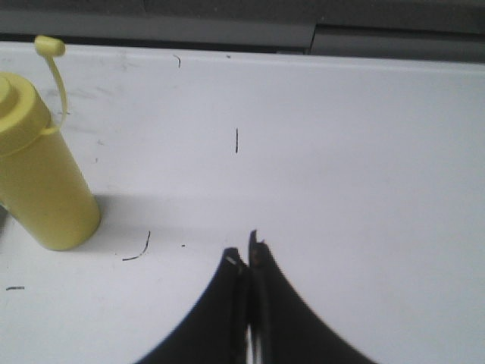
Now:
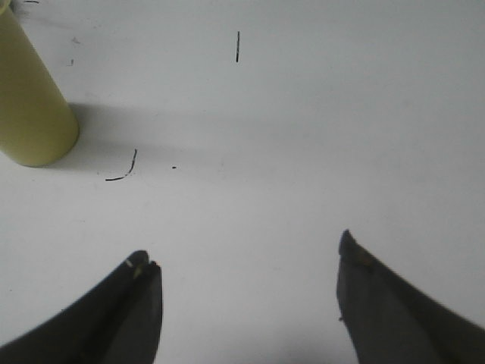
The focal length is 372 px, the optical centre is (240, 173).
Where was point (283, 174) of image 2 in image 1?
[280, 247]
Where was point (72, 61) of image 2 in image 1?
[96, 159]
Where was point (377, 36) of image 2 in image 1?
[354, 126]
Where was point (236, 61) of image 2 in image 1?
[236, 153]
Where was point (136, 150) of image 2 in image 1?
[149, 232]
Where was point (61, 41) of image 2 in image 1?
[87, 143]
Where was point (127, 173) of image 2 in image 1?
[142, 252]
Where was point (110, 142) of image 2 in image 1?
[127, 226]
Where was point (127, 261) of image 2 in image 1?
on the gripper
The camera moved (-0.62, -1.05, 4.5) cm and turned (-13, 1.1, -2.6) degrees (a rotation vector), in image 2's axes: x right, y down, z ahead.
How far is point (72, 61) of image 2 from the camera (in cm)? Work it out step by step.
In image 1: (96, 159)
Lens distortion: small
With the camera's turn undone = (96, 159) rotated by (13, -1.1, 2.6) degrees = (85, 65)
Disparity in x = 85 − 72 = 13 px
Pixels from centre = 85 − 240 = -155 px
Depth = (focal length × move right − pixels from centre × move ahead) ÷ disparity = (372 × (-0.62) − (-155) × 4.5) ÷ 13 = (-230.64 − (-697.5)) ÷ 13 = 466.86 ÷ 13 = 35.9 cm
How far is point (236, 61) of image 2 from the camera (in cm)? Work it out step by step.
In image 1: (236, 153)
Lens distortion: small
With the camera's turn undone = (236, 153) rotated by (13, -1.1, 2.6) degrees = (231, 65)
Disparity in x = 231 − 236 = -5 px, too small to triangulate
Depth ≈ 37.1 cm
